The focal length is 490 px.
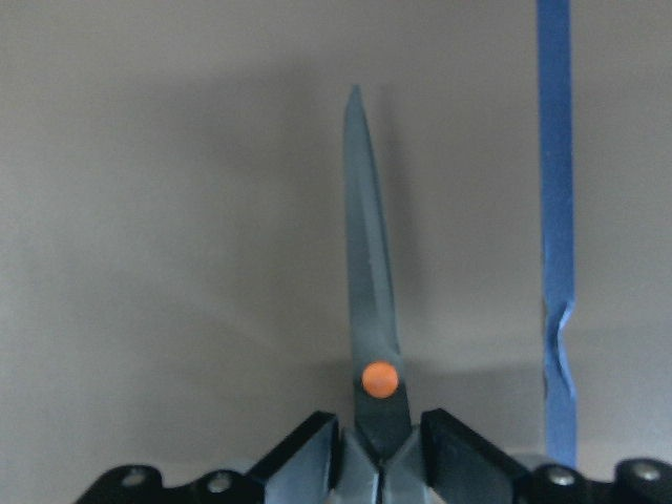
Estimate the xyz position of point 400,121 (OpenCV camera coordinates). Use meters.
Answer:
(0.018, -0.039, 0.145)

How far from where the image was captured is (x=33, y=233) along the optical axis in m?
0.15

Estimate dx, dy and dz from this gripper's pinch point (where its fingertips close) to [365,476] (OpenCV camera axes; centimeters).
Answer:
(-0.5, 0.1, -3.2)

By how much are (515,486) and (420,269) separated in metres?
0.07

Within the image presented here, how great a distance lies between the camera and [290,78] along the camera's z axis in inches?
5.65

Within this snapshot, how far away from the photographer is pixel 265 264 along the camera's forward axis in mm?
149

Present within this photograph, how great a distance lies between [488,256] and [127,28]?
0.13 m

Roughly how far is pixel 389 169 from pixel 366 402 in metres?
0.07

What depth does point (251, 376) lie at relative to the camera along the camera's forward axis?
152mm

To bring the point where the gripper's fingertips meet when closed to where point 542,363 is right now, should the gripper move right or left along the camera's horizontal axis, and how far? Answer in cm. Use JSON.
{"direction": "right", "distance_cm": 5.2}

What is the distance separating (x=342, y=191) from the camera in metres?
0.15

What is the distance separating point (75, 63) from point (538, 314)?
0.16 meters

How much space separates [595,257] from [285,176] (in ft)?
0.33

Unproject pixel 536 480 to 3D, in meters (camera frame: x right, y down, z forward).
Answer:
(0.040, 0.047, 0.099)

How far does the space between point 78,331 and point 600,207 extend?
16.5 cm

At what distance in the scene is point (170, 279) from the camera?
149 millimetres

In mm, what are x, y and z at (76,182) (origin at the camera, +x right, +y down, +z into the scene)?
(-79, -21, 145)

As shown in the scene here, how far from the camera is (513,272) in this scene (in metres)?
0.15

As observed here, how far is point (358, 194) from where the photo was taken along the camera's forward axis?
14.5 centimetres

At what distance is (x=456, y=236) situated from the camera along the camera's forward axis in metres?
0.15

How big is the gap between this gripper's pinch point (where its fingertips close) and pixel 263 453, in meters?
0.04
